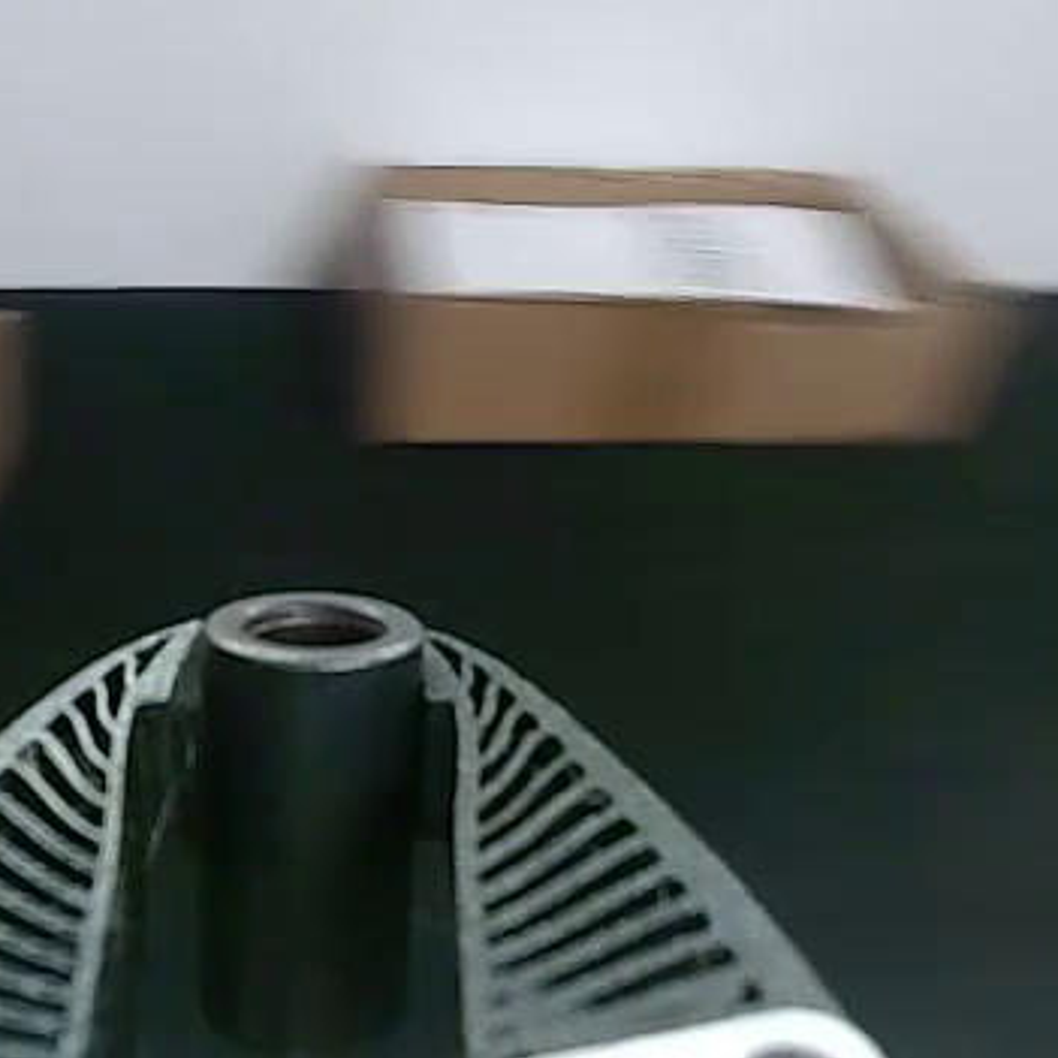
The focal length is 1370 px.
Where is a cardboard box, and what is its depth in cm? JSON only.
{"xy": [661, 369], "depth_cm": 41.6}
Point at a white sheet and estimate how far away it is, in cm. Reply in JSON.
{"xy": [646, 248], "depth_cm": 46.2}
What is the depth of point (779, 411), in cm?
42.6
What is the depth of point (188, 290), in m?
0.51
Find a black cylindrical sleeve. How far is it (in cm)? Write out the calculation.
Position in the image: (311, 845)
Edge pixels: (197, 818), (413, 832)
Size in pixels = sqrt((413 - 197)**2 + (832 - 818)**2) = 216 px
Physical size ~ 2.0 cm
Distance from the camera = focal length * physical size / size in pixels = 1370 * 2.0 / 216 = 12.7 cm
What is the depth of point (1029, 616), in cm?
36.7
